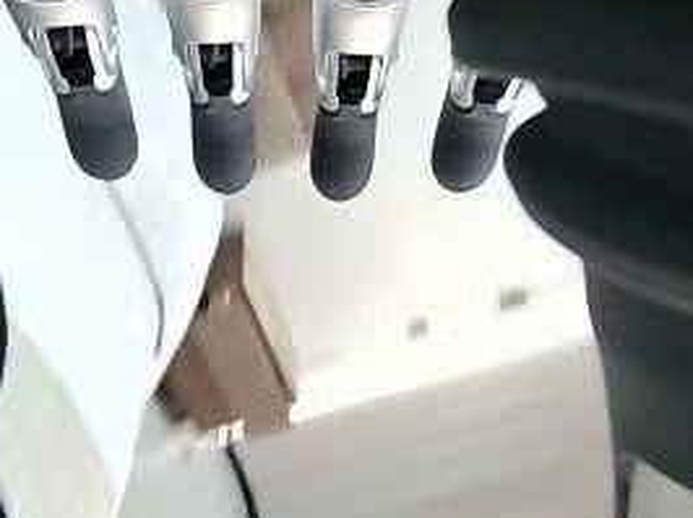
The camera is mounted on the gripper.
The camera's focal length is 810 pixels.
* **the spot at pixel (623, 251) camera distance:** 6.7 centimeters
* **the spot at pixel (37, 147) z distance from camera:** 76.0 centimeters
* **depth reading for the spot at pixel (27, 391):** 57.7 centimeters
